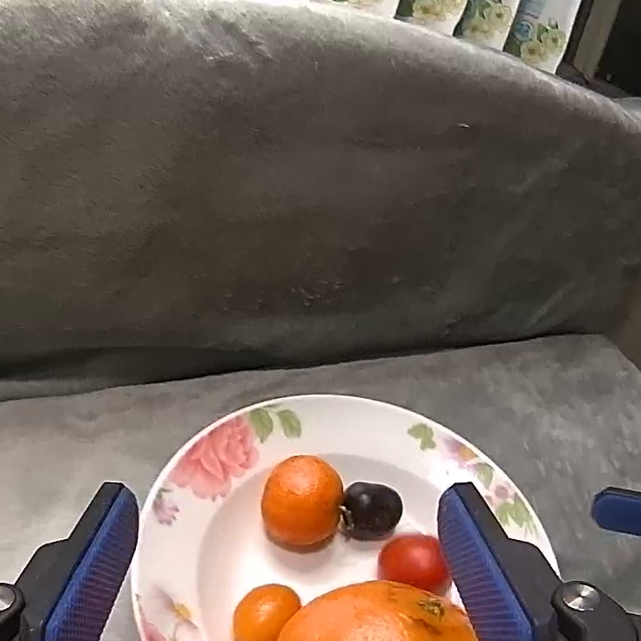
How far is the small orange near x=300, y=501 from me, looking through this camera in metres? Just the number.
0.206
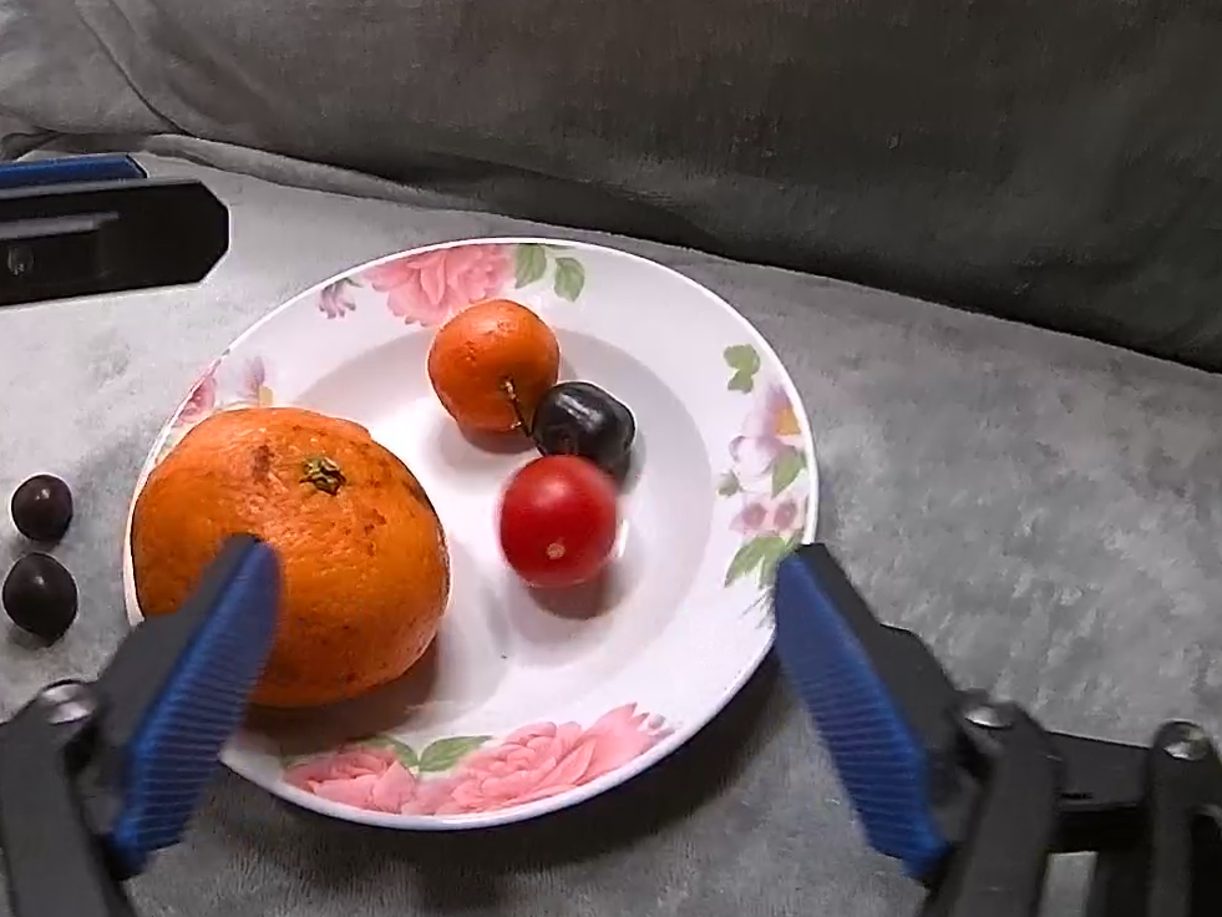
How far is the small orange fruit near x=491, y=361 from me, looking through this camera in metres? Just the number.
0.209
